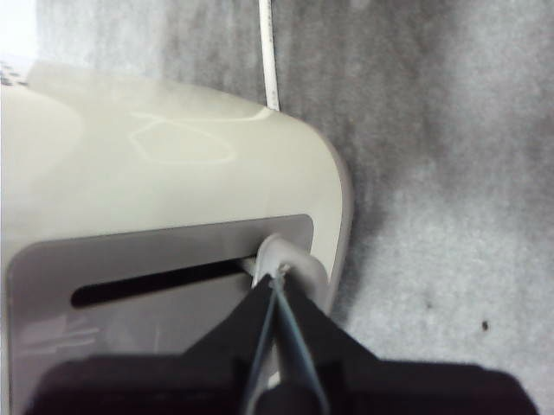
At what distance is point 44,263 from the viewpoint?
0.317ft

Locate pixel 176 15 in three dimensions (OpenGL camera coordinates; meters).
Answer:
(-0.082, 0.146, -0.299)

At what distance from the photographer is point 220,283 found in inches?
5.41

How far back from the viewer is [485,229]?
153 millimetres

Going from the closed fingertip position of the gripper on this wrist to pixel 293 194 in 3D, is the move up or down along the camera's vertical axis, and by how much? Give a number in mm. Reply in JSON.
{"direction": "up", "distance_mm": 31}

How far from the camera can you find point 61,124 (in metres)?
0.113

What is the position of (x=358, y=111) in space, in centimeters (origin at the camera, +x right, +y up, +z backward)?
(3.6, 4.6, -19.0)

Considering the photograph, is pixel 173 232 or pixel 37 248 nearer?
pixel 37 248

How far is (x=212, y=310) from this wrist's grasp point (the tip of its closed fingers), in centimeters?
2.8

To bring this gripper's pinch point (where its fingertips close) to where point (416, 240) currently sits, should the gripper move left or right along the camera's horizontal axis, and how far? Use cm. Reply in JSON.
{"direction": "right", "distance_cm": 5.9}

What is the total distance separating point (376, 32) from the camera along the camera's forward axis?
0.179 m

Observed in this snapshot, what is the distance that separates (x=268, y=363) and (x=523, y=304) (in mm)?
102

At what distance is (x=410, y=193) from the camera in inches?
6.85

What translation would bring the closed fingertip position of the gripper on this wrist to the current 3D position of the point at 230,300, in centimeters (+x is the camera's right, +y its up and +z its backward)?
(-1.9, -0.9, -1.0)

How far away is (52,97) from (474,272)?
16.4 centimetres

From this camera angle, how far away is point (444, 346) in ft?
0.557

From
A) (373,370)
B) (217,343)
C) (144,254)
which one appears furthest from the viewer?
(144,254)

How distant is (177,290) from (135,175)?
4.0cm

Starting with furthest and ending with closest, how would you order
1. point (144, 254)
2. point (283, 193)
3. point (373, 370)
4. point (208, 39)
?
1. point (208, 39)
2. point (283, 193)
3. point (144, 254)
4. point (373, 370)

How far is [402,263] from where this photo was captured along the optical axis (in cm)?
18.0

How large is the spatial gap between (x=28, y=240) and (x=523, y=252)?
158mm

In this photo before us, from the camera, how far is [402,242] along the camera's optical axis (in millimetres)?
179

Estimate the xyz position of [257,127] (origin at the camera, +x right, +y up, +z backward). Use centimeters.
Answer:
(-1.1, 3.3, -16.3)

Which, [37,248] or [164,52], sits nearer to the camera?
[37,248]

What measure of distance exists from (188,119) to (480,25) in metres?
0.115

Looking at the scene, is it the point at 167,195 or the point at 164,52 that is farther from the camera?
the point at 164,52

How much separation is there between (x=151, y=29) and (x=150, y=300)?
0.926 ft
